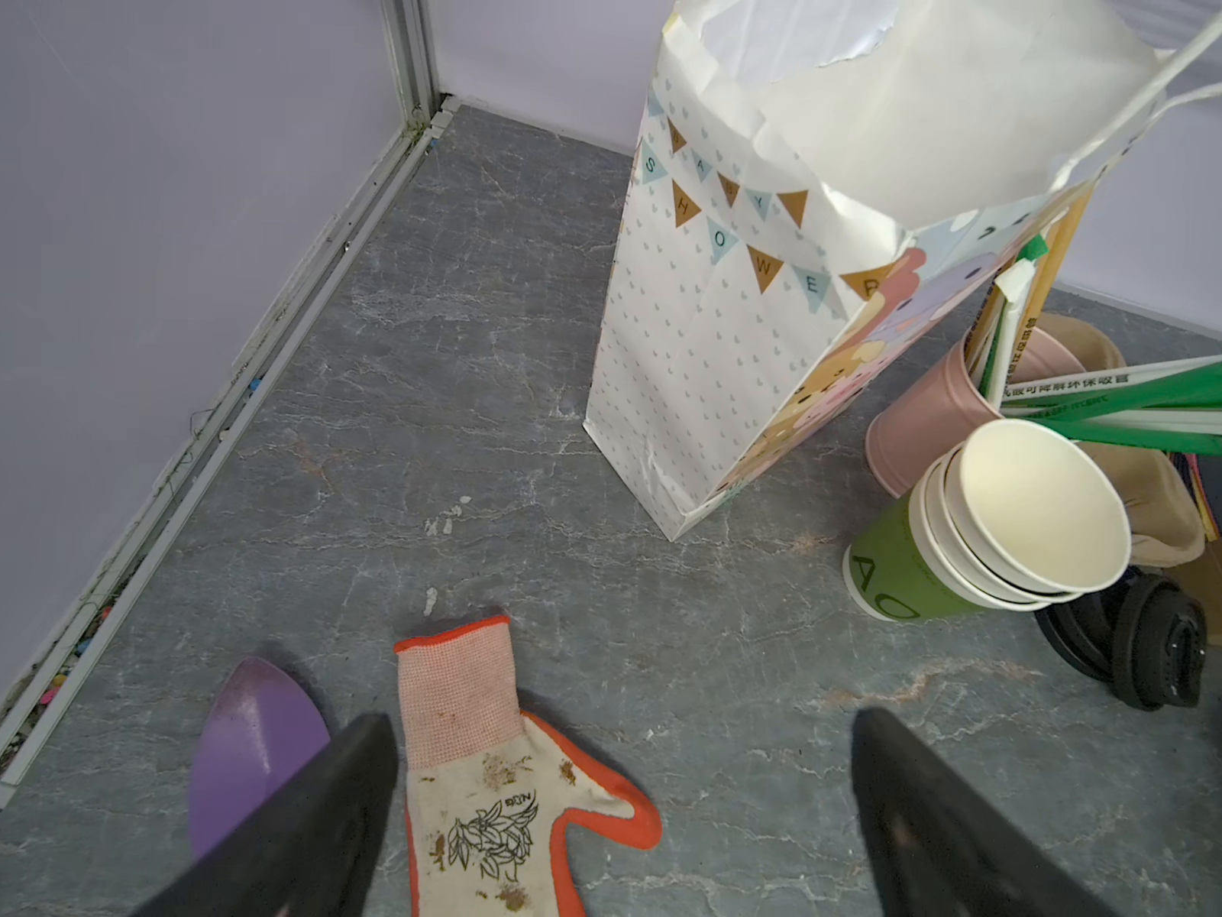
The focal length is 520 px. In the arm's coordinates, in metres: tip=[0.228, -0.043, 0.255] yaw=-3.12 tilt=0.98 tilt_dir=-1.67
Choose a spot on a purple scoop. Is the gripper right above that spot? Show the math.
Purple scoop: pixel (260, 739)
Spot straight below the gripper: (545, 750)
Offset right in the image ≈ -0.157 m
Offset up in the image ≈ 0.006 m
Image right, in the arm's axes = (cos(yaw), sin(yaw)) = (cos(-3.12), sin(-3.12)) = (-1.000, -0.022)
Image up, in the arm's axes = (-sin(yaw), cos(yaw)) = (0.022, -1.000)
Move = offset right · image right + offset up · image up = -0.157 · (-1.000, -0.022) + 0.006 · (0.022, -1.000) = (0.157, -0.003) m
Goal = tip + move = (0.228, -0.043) + (0.157, -0.003) = (0.385, -0.046) m
Distance to move = √(0.157² + (-0.003)²) = 0.157 m
Lined up (within 0.02 m)? 0.157 ≥ 0.02, so no
